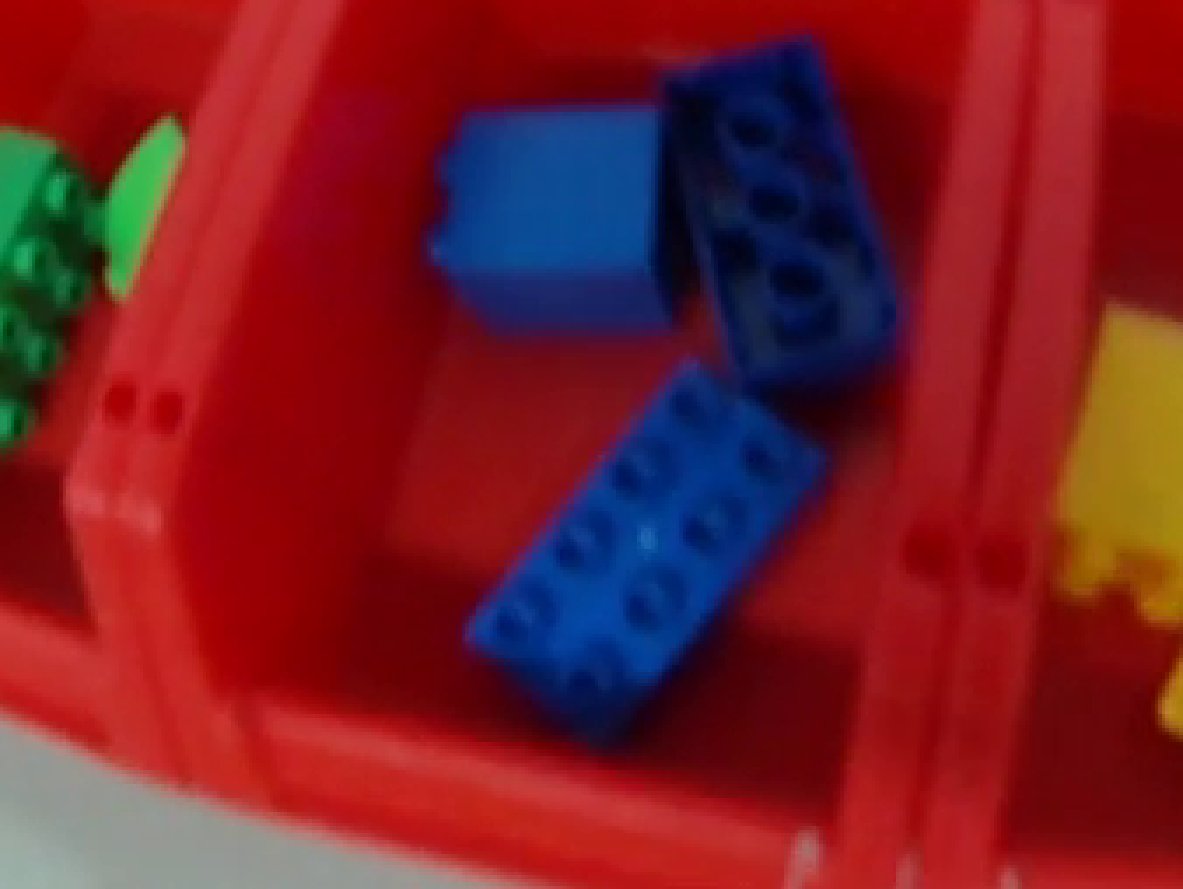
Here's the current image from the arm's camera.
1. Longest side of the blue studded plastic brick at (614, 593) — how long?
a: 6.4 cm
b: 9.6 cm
a
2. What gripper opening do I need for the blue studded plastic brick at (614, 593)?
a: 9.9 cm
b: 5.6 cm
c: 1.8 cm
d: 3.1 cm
d
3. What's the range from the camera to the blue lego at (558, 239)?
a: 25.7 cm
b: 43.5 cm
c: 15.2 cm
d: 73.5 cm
a
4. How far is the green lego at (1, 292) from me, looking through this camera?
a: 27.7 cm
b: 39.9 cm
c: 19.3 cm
a
